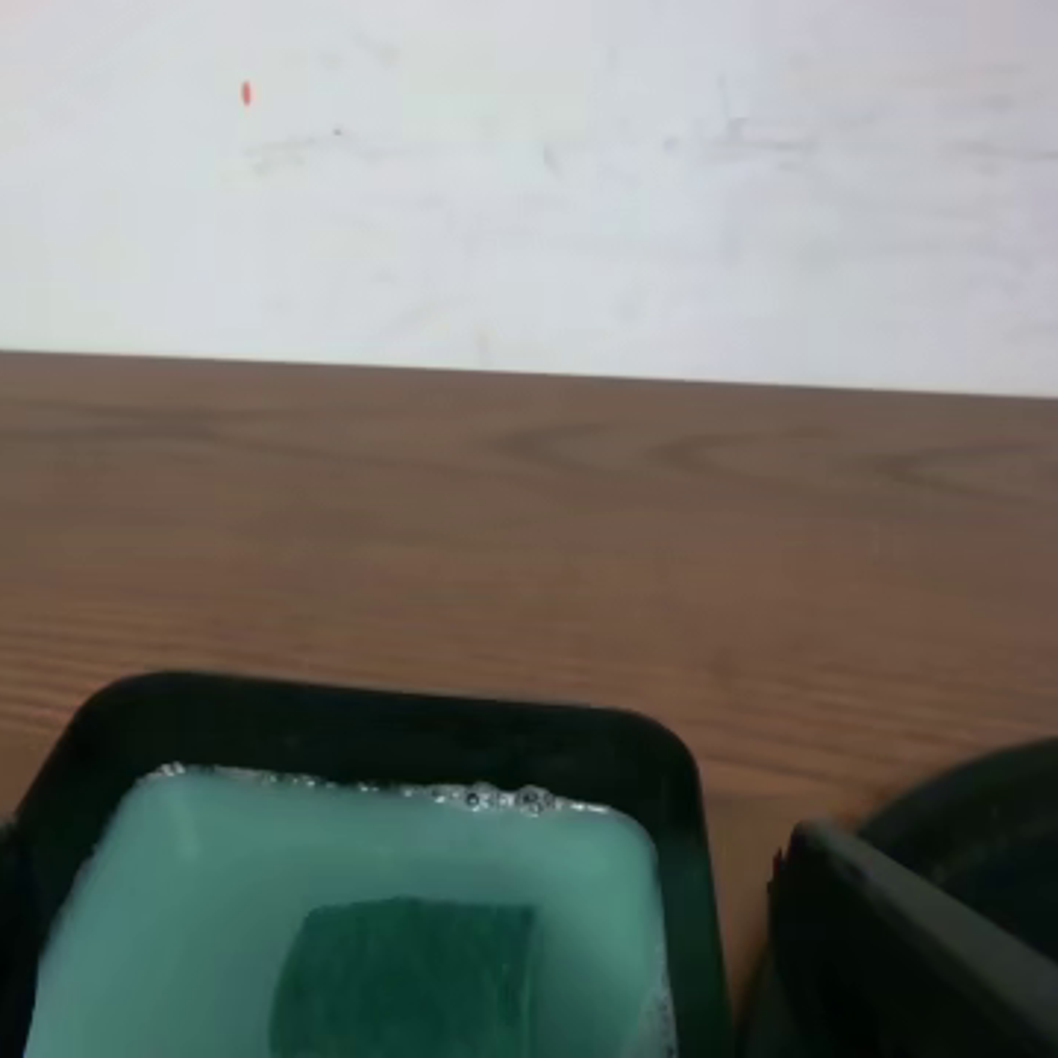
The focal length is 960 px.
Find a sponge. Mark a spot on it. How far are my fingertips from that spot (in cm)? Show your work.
Where the fingertips would meet: pixel (400, 868), depth ≈ 9.5 cm
Sponge: pixel (407, 980), depth ≈ 23.2 cm
Ahead = object depth - fingertip depth = 23.2 - 9.5 = 13.7 cm
Right of the fingertips ≈ 0.0 cm
Down from the fingertips ≈ 7.6 cm
Total distance = √(ahead² + right² + down²) = √(13.7² + 0.0² + 7.6²) = 15.7 cm
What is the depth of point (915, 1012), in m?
0.072
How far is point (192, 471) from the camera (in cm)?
50.7
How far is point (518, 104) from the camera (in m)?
0.525
